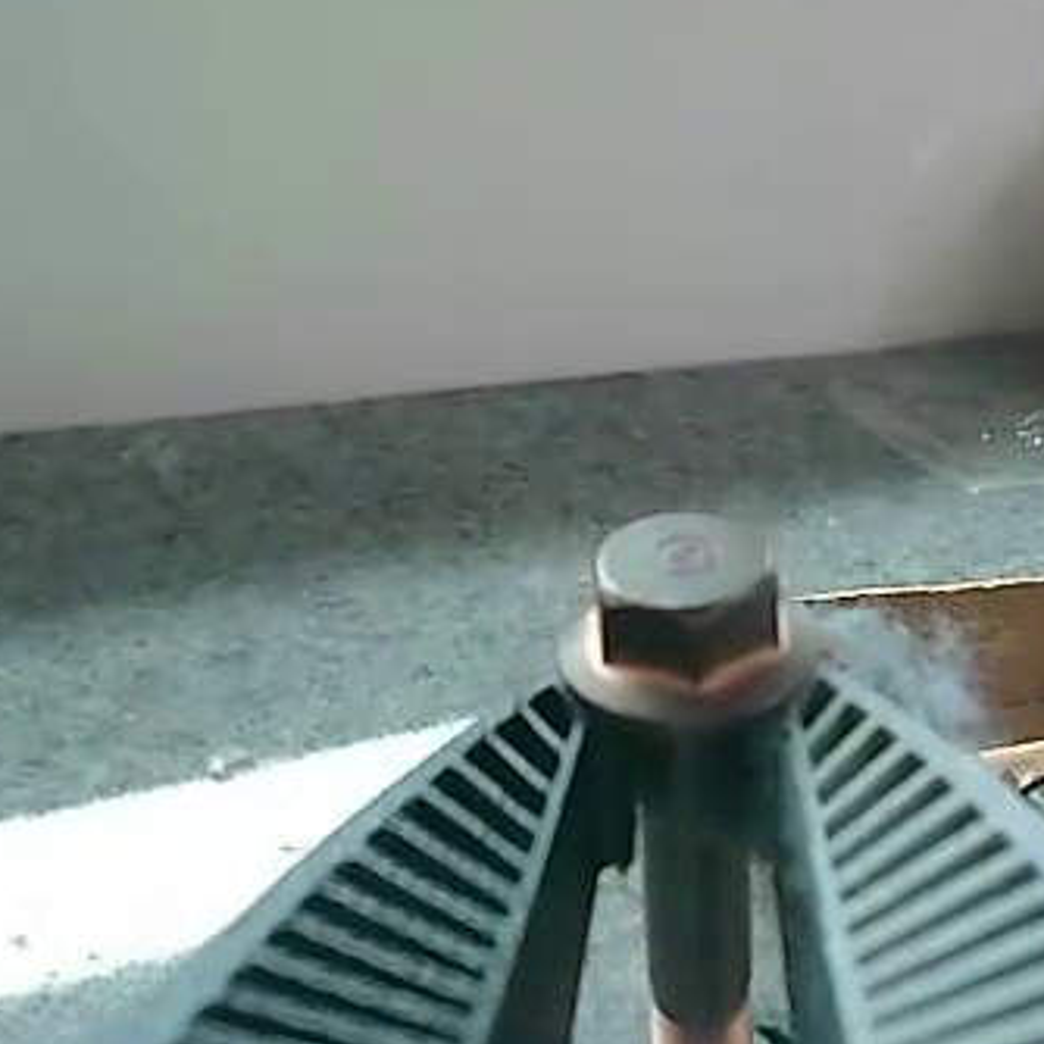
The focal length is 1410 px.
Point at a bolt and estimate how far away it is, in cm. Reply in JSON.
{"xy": [689, 598], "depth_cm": 11.2}
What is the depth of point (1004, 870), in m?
0.093
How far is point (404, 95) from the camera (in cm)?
47.0
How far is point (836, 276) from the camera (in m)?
0.607
